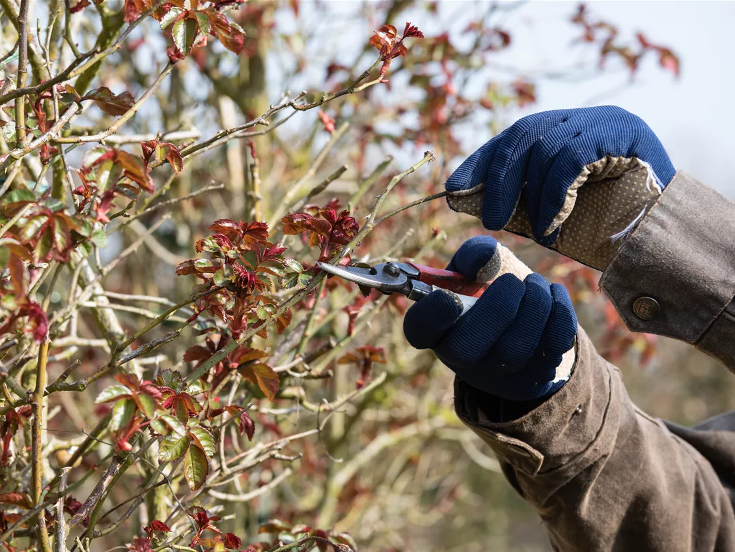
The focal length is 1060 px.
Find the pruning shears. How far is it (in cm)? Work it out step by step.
Pixel: (409, 280)
Edges: (317, 263), (484, 290)
Apparent span = sqrt((484 - 317)**2 + (290 - 263)**2) = 169 px
Physical span ~ 11.3 cm
Distance = focal length * physical span / apparent span = 1060 * 11.3 / 169 = 70.9 cm
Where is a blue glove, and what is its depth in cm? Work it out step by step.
Pixel: (566, 179)
Edges: (447, 189), (674, 169)
Apparent span = sqrt((674 - 447)**2 + (189 - 169)**2) = 228 px
Physical span ~ 14.9 cm
Distance = focal length * physical span / apparent span = 1060 * 14.9 / 228 = 69.3 cm
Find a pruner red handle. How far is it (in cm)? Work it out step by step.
Pixel: (450, 281)
Edges: (409, 264), (484, 291)
Apparent span = sqrt((484 - 409)**2 + (291 - 264)**2) = 80 px
Physical span ~ 5.6 cm
Distance = focal length * physical span / apparent span = 1060 * 5.6 / 80 = 74.2 cm
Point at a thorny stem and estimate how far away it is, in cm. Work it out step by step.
Pixel: (313, 280)
Edges: (187, 382), (433, 157)
Apparent span = sqrt((433 - 187)**2 + (382 - 157)**2) = 333 px
Physical span ~ 20.1 cm
Distance = focal length * physical span / apparent span = 1060 * 20.1 / 333 = 64.0 cm
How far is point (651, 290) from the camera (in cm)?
71.0
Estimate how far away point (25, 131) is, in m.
0.64
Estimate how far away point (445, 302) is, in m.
0.66
